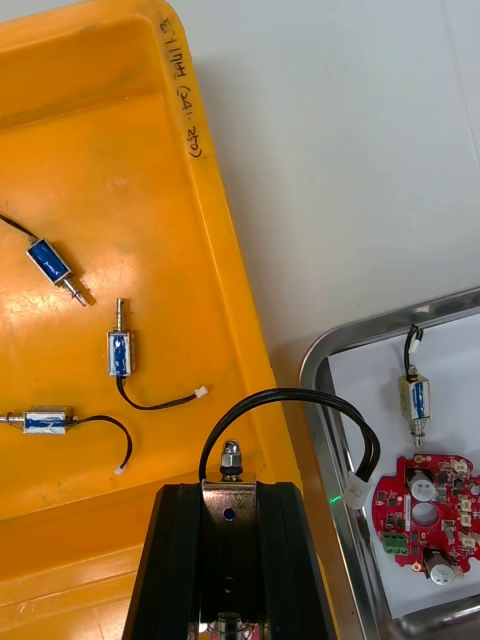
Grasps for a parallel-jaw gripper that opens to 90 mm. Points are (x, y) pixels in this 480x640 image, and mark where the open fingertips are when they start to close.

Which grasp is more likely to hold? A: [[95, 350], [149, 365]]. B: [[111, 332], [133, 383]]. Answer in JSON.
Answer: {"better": "A", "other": "finger_hits_object"}

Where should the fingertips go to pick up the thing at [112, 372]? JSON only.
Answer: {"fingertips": [[95, 358], [152, 352]]}

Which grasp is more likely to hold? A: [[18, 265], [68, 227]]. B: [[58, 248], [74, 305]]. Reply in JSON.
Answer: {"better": "A", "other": "finger_hits_object"}

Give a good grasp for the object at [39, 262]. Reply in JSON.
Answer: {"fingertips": [[42, 290], [86, 257]]}

